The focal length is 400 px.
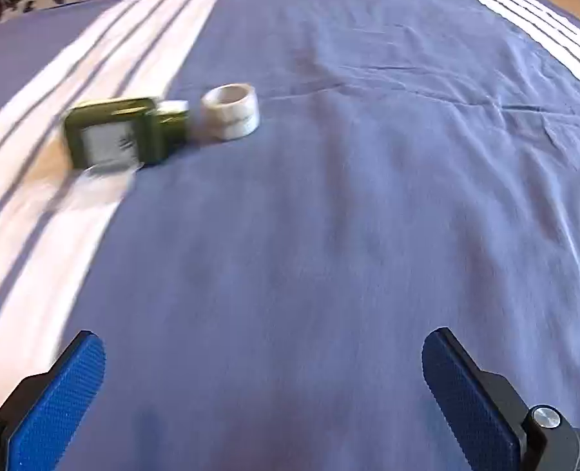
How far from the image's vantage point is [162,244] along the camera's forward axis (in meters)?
0.18

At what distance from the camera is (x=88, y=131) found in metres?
0.21

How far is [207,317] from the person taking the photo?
0.15 meters

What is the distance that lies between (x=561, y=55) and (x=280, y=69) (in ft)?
1.30

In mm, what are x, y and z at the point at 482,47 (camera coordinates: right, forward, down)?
(226, 383, -214)

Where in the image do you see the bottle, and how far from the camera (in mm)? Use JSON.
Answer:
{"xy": [116, 137], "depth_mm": 219}

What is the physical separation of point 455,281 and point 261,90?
0.20 meters

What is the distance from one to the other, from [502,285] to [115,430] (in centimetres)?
17.0

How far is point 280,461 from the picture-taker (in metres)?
0.12

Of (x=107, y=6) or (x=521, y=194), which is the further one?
(x=107, y=6)

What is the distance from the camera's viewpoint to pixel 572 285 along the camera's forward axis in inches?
6.31

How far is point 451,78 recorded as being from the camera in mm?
318

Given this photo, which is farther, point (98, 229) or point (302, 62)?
point (302, 62)

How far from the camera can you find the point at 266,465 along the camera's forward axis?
0.387 feet

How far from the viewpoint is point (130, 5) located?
0.55 meters

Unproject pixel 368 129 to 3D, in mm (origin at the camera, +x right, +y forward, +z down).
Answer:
(50, 242, -67)

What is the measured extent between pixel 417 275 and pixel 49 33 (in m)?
0.66

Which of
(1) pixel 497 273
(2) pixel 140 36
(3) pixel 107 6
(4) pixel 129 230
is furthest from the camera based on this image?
(3) pixel 107 6
